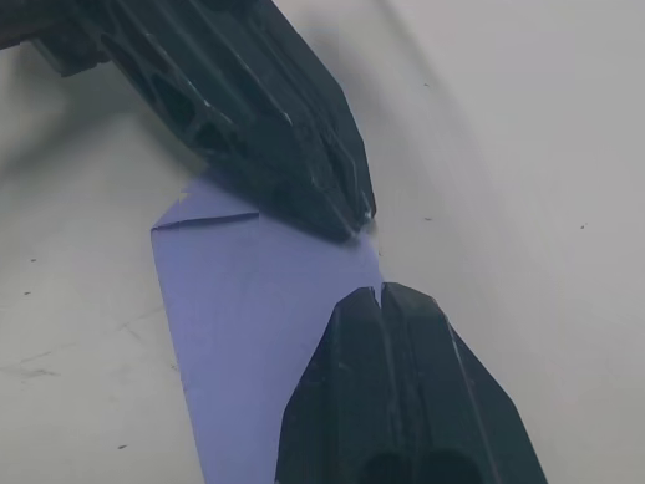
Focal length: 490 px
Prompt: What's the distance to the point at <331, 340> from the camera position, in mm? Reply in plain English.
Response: The distance from the camera to the point at <331, 340> is 76 mm.

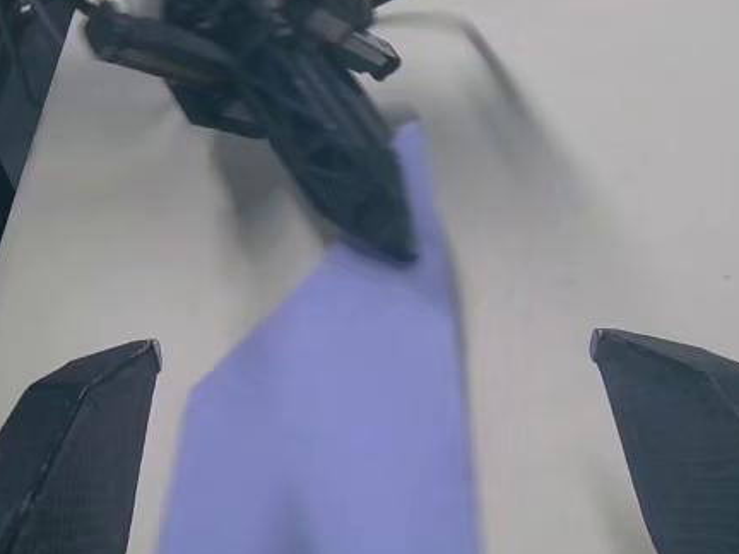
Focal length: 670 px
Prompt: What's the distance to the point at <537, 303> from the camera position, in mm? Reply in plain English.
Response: The distance from the camera to the point at <537, 303> is 186 mm.

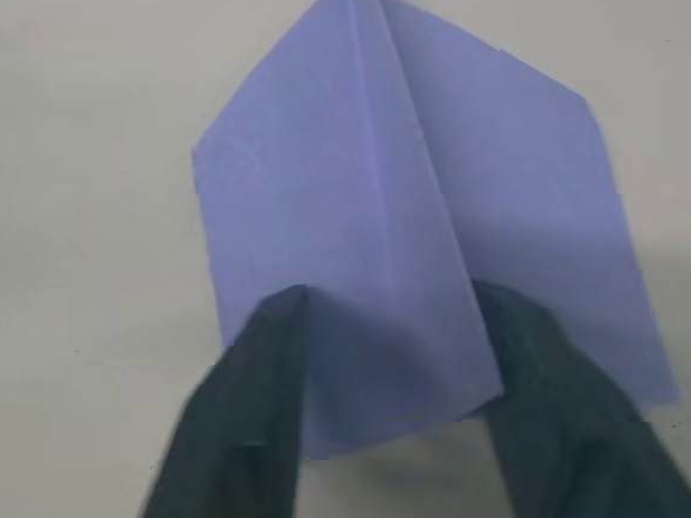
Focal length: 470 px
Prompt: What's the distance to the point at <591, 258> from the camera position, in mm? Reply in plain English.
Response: The distance from the camera to the point at <591, 258> is 104 mm.

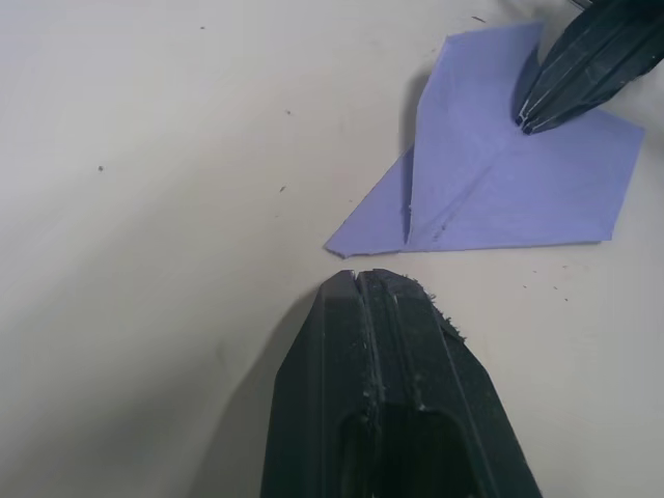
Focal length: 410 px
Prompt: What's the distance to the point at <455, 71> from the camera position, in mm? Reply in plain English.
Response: The distance from the camera to the point at <455, 71> is 133 mm.

